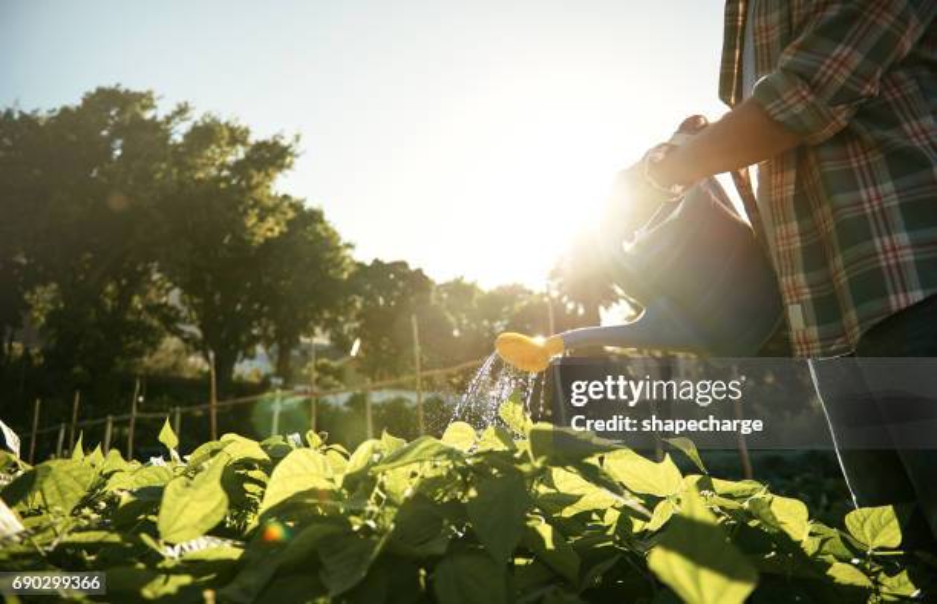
the watering can at (679, 285) distance to camera ... 1.75 m
the green leaf at (565, 445) distance to camera ... 1.14 m
the watering can spout distance to camera ... 1.71 m
the surface at (317, 489) distance to camera ... 1.16 m
